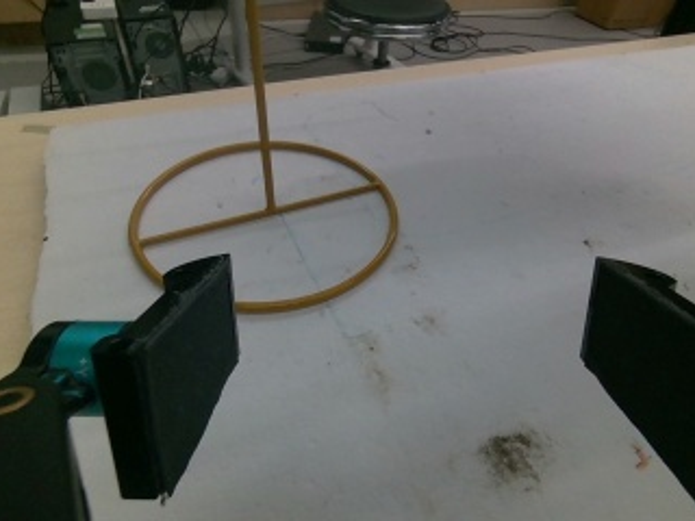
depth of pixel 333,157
34.6 cm
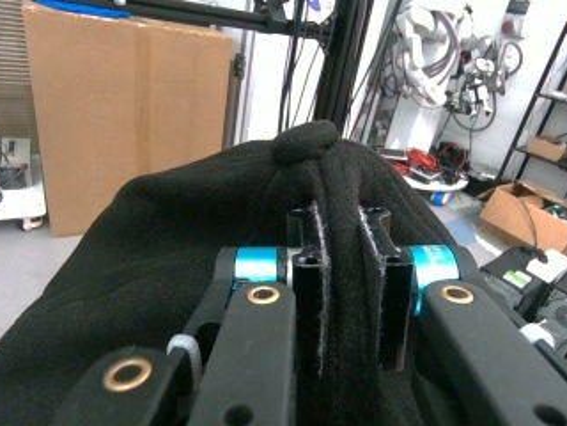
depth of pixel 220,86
165.8 cm
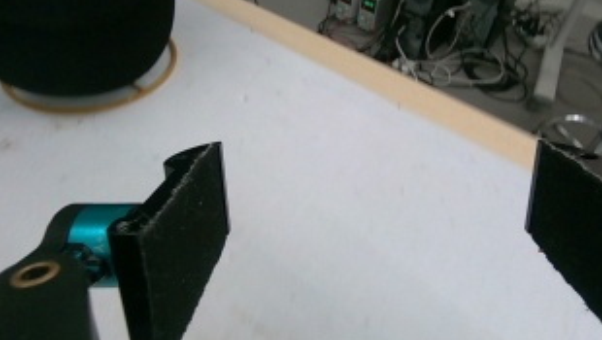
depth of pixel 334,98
41.2 cm
